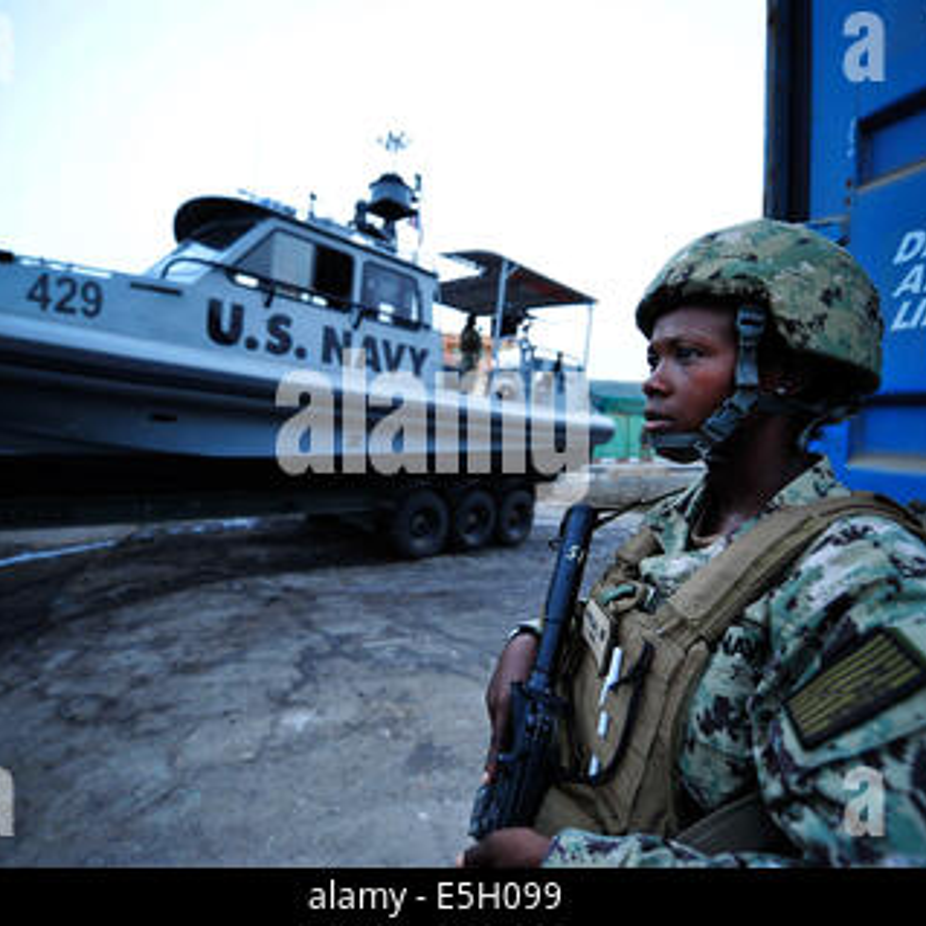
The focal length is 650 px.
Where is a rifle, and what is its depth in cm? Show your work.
Position in the image: (535, 698)
Edges: (500, 828), (587, 506)
Span in pixels = √((587 - 500)² + (828 - 506)²) = 334 px
Real span ≈ 46.5 cm
Distance = focal length · real span / span in pixels = 650 · 46.5 / 334 = 90.5 cm
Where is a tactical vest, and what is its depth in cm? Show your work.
Position in the image: (669, 677)
Edges: (552, 834), (834, 497)
Span in pixels = √((834 - 552)² + (834 - 497)²) = 439 px
Real span ≈ 53.2 cm
Distance = focal length · real span / span in pixels = 650 · 53.2 / 439 = 78.8 cm
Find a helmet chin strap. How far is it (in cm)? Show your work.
Position in the image: (735, 402)
Edges: (683, 457), (764, 314)
Span in pixels = √((764 - 683)² + (457 - 314)²) = 164 px
Real span ≈ 21.9 cm
Distance = focal length · real span / span in pixels = 650 · 21.9 / 164 = 86.8 cm
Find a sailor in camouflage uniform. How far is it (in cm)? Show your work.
Position in the image: (814, 640)
Edges: (738, 227), (820, 860)
Span in pixels = √((820 - 738)² + (860 - 227)²) = 638 px
Real span ≈ 68.3 cm
Distance = focal length · real span / span in pixels = 650 · 68.3 / 638 = 69.6 cm
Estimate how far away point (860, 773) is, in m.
0.572
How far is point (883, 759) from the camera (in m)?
0.568
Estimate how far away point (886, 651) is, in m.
0.599
